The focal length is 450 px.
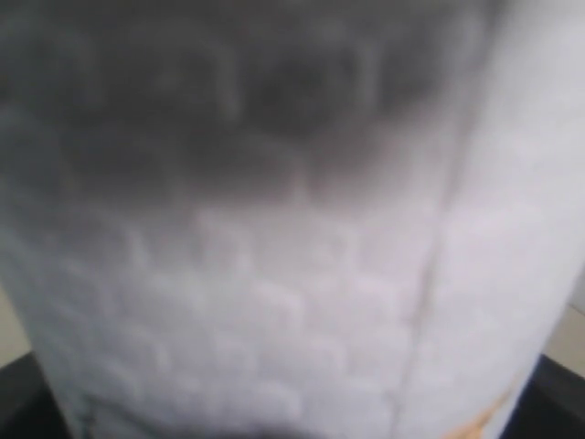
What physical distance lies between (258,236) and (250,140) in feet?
0.035

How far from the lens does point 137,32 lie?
4.1cm

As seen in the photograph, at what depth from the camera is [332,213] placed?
0.047m

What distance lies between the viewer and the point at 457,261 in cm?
5.0

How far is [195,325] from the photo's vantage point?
5.2 centimetres

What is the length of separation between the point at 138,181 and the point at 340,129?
21mm

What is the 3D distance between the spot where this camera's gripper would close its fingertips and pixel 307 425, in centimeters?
6.3

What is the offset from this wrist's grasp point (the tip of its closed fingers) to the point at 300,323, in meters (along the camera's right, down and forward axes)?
(0.002, -0.018, -0.068)

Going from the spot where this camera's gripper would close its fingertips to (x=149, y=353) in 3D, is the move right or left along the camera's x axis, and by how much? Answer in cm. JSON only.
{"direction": "left", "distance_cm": 1.6}

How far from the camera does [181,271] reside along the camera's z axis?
50 mm

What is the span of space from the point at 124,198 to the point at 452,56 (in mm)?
35

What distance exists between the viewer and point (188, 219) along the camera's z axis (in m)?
0.047

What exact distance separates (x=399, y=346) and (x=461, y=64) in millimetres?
33

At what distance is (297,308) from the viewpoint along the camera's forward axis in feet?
0.167

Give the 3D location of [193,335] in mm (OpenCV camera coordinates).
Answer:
(-11, 16, 53)

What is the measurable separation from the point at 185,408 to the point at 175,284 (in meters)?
0.018

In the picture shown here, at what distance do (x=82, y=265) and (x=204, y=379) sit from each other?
20 millimetres

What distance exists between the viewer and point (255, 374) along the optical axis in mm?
54

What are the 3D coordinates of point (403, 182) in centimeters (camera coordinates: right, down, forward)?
(1.1, -0.2, 4.6)

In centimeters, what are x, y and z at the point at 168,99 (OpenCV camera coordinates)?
(-1.2, -0.9, 4.3)

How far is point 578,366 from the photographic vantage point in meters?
0.423
